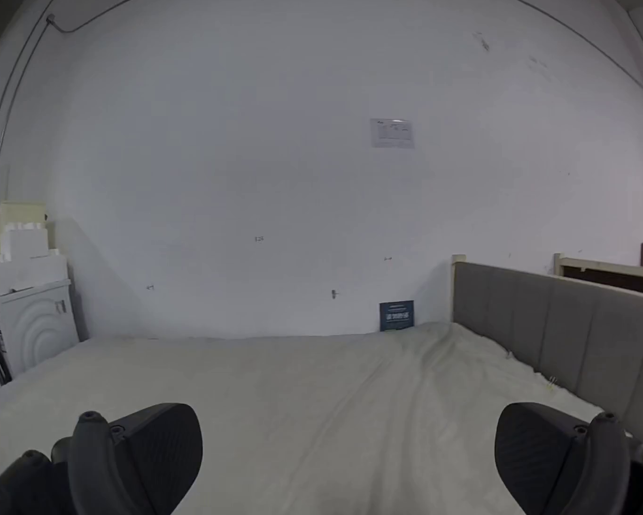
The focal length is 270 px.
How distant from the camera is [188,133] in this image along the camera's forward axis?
122.1 centimetres

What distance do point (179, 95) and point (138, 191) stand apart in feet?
1.883

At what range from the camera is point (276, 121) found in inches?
48.16

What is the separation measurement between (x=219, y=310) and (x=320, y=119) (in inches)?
41.93

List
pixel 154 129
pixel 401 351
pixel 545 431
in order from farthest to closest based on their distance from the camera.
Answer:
pixel 154 129 > pixel 401 351 > pixel 545 431

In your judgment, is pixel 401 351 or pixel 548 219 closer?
pixel 401 351

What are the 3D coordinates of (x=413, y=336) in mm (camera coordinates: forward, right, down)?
(1038, 384, 327)

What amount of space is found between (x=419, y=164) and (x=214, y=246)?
1087mm

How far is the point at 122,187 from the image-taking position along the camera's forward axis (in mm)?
1229

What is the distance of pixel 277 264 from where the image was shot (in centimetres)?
125.7

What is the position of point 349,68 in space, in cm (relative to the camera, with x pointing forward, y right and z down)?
(120.1, 12.5, -101.0)

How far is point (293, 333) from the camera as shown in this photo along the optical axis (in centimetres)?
126.9

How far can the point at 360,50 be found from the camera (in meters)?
1.189

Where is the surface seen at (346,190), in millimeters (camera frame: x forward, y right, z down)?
(1246, 117, -320)

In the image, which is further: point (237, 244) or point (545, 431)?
point (237, 244)

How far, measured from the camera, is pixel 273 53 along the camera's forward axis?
1192mm

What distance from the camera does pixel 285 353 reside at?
3.246ft

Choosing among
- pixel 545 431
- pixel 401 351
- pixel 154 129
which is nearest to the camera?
pixel 545 431

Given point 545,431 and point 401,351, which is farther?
point 401,351

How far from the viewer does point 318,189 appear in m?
1.245

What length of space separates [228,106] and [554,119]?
80.40 inches

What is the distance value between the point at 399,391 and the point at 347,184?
3.084 feet

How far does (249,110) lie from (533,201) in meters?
1.678
